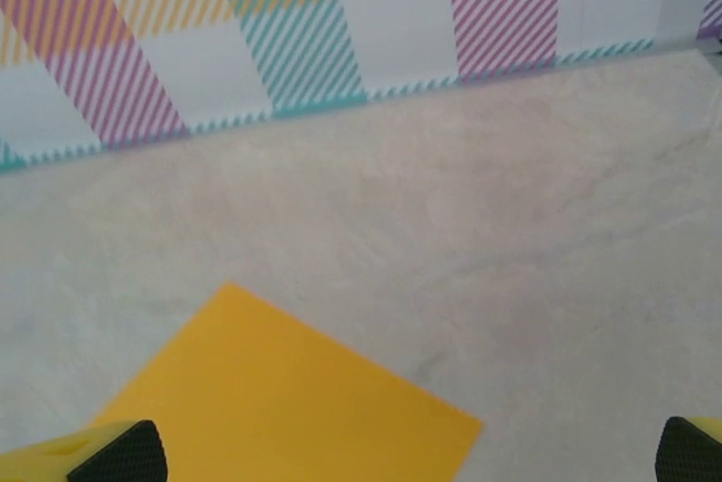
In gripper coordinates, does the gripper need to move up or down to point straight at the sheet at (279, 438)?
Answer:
Down.
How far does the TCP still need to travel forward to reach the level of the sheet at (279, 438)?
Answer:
0.126 m.
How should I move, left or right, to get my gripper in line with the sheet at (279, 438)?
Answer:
Left.
